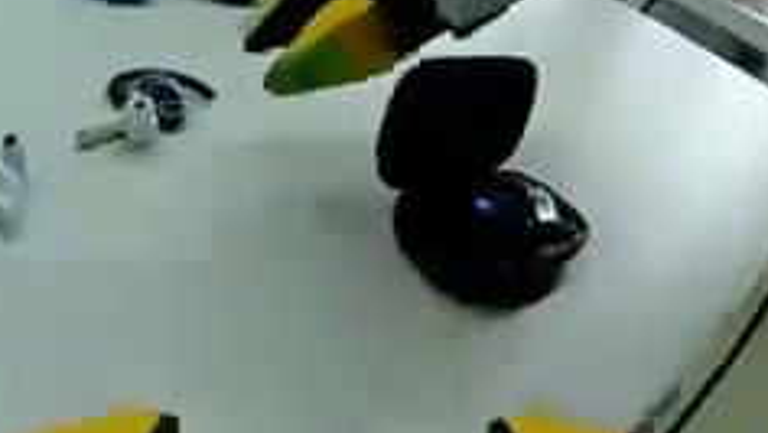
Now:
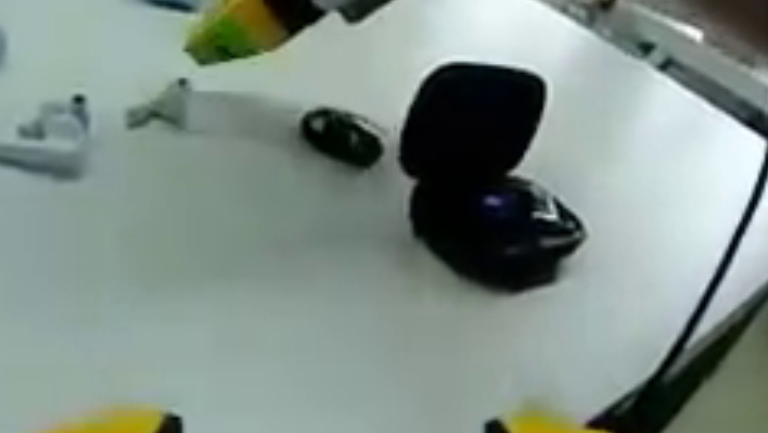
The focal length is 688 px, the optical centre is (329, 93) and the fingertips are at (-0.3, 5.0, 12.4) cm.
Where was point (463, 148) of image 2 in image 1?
[449, 152]
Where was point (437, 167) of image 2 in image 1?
[421, 175]
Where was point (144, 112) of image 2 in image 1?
[98, 132]
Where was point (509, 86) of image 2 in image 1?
[497, 77]
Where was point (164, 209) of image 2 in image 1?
[122, 242]
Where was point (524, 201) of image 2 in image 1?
[520, 203]
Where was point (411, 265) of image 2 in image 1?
[397, 279]
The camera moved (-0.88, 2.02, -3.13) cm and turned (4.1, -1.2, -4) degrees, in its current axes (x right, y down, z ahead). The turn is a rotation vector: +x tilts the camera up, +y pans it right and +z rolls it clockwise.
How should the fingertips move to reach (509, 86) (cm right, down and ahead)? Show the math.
In image 1: (497, 77)
Lens distortion: small
Without the rotation = (497, 77) rotated by (-4.1, 1.2, 4) degrees = (512, 139)
Shift in y = 139 - 86 = 53 px
Pixels from centre = 139 - 93 = 46 px
Depth = (focal length * move down - pixels from centre * move ahead) / shift = (688 * 2.02 - 46 * (-3.13)) / 53 = (1389.76 - (-143.98)) / 53 = 1533.74 / 53 = 28.9 cm
Right of the camera = (x - centre x) * depth / focal length = (509 - 329) * 28.9 / 688 = 7.6 cm
Down from the camera = (y - centre y) * depth / focal length = (86 - 93) * 28.9 / 688 = -0.3 cm
Offset = (right, down, depth) - fingertips = (7.6, -0.3, 28.9) - (-0.3, 5.0, 12.4) = (7.9, -5.3, 16.5) cm
Between the fingers? no
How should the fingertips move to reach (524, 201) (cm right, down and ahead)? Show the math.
In image 1: (520, 203)
Lens distortion: small
Without the rotation = (520, 203) rotated by (-4.1, 1.2, 4) degrees = (529, 269)
Shift in y = 269 - 201 = 68 px
Pixels from centre = 269 - 93 = 176 px
Depth = (focal length * move down - pixels from centre * move ahead) / shift = (688 * 2.02 - 176 * (-3.13)) / 68 = (1389.76 - (-550.88)) / 68 = 1940.64 / 68 = 28.5 cm
Right of the camera ≈ 8.4 cm
Down from the camera ≈ 4.7 cm
Offset = (right, down, depth) - fingertips = (8.4, 4.7, 28.5) - (-0.3, 5.0, 12.4) = (8.7, -0.3, 16.1) cm
Between the fingers? no
